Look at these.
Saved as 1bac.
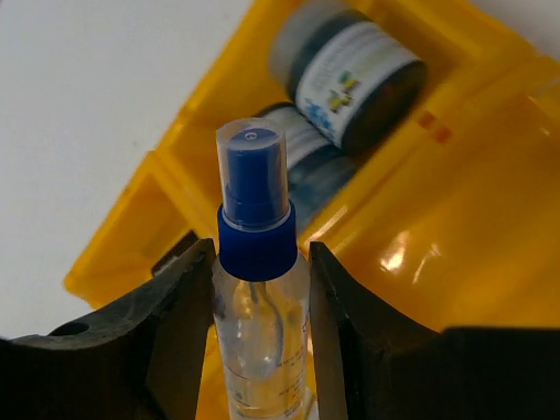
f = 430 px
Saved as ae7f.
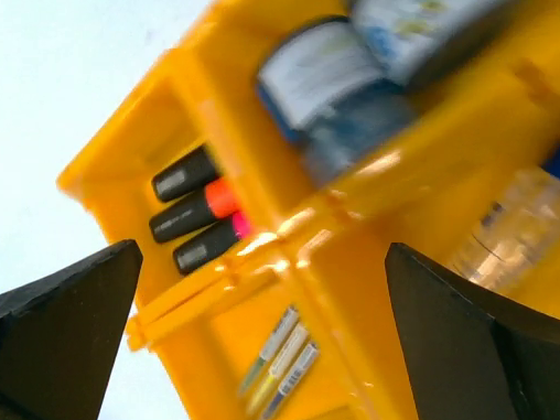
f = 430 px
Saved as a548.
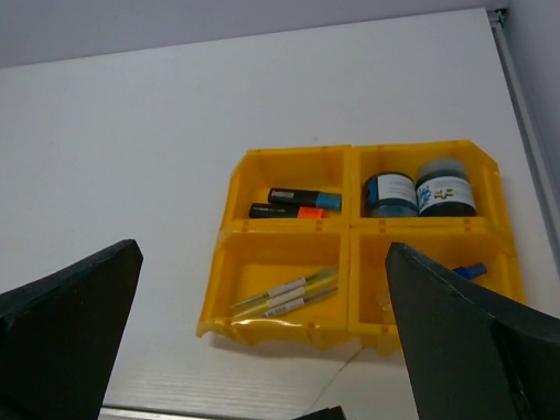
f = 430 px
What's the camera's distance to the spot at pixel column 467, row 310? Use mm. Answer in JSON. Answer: {"result_mm": 87}
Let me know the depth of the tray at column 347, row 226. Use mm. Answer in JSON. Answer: {"result_mm": 488}
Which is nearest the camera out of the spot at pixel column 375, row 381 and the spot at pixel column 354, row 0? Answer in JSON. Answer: {"result": "spot at pixel column 375, row 381"}
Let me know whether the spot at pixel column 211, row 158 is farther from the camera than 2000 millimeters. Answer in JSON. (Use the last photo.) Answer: {"result": false}
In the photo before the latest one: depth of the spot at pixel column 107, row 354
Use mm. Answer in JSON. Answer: {"result_mm": 125}
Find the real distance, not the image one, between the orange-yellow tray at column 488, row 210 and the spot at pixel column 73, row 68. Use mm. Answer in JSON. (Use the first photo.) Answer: {"result_mm": 411}
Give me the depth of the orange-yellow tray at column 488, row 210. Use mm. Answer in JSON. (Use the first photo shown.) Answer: {"result_mm": 245}
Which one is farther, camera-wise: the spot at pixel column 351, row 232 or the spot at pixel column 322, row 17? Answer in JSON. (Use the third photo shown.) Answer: {"result": "spot at pixel column 322, row 17"}
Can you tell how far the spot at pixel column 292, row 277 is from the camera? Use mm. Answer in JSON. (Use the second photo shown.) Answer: {"result_mm": 207}
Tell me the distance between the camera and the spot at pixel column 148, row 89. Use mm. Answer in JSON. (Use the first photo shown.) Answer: {"result_mm": 382}
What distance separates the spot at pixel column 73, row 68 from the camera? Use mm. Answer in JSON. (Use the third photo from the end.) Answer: {"result_mm": 438}
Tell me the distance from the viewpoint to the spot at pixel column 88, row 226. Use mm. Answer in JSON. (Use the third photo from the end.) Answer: {"result_mm": 433}
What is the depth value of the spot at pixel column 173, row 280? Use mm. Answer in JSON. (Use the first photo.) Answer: {"result_mm": 104}
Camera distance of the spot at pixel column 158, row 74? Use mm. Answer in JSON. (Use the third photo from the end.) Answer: {"result_mm": 375}
